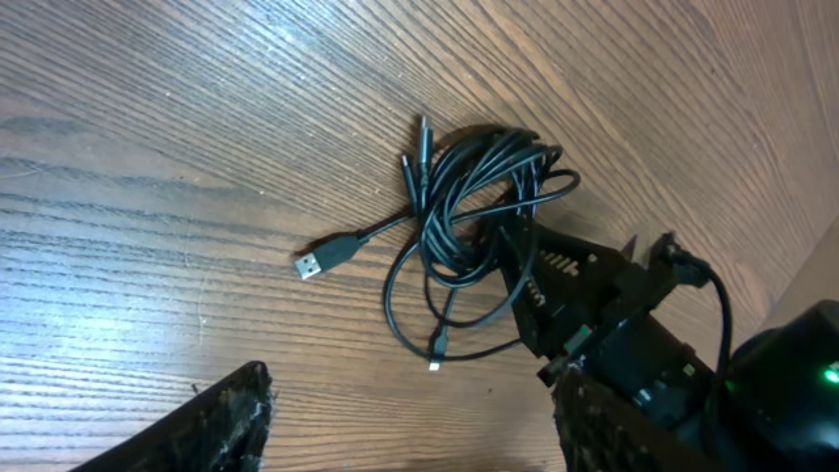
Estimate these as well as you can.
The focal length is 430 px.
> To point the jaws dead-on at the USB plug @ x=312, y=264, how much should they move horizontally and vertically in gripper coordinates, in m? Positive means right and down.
[-0.066, 0.058]
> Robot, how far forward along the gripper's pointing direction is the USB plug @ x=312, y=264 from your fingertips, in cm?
15.6
